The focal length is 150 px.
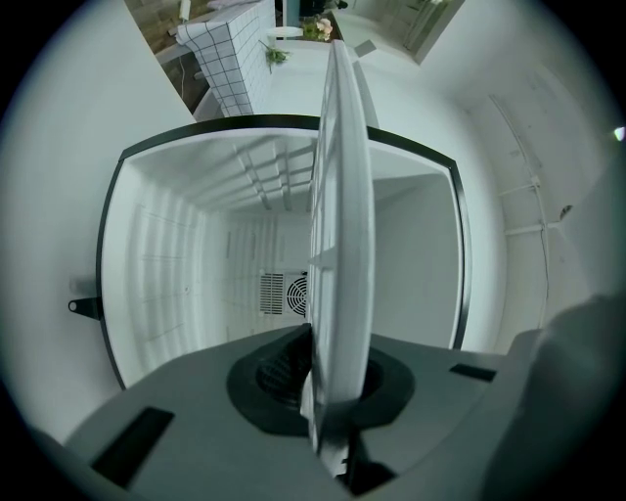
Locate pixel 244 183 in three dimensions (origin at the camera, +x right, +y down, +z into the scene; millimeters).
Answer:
(-101, -98, 192)

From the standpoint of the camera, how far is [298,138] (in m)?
0.117

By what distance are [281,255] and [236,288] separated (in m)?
0.124

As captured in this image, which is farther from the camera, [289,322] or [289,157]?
[289,322]

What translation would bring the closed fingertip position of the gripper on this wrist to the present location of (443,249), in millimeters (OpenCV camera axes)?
(147, -56, 34)

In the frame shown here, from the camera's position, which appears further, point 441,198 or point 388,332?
point 388,332

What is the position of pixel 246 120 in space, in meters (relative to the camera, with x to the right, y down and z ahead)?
(-0.065, -0.128, 0.110)

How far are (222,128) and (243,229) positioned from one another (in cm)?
22.3

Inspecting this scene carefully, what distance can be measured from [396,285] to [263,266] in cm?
25.7

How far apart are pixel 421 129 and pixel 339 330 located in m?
0.833

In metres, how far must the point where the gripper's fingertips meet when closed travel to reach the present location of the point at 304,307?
0.199

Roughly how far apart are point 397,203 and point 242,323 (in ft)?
1.263

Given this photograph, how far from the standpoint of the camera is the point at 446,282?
5.42 inches

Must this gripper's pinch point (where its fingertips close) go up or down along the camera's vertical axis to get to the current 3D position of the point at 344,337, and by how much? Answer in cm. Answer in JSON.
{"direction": "up", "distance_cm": 2.7}

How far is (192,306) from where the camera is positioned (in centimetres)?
26.1

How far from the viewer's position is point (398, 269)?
8.69 inches

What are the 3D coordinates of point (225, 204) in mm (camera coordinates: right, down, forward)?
(-175, -92, 261)

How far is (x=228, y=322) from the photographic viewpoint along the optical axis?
28.9 cm

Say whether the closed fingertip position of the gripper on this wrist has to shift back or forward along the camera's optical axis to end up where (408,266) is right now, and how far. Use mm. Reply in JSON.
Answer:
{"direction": "forward", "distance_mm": 91}

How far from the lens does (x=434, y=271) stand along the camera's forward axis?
0.155 meters

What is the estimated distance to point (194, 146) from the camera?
0.109 metres

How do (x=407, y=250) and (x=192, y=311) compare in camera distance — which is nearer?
(x=407, y=250)

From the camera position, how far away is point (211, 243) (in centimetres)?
29.9

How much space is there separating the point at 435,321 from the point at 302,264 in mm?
247

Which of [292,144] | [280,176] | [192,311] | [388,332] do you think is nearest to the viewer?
[292,144]

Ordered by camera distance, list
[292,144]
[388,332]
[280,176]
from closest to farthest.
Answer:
[292,144] → [280,176] → [388,332]

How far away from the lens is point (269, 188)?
21.0cm
